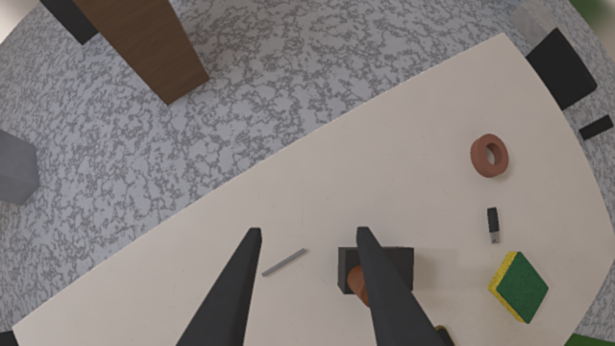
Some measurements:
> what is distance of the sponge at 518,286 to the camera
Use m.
0.255 metres
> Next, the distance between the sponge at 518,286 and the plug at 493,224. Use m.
0.095 metres
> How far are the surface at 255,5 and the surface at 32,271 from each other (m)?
2.468 metres
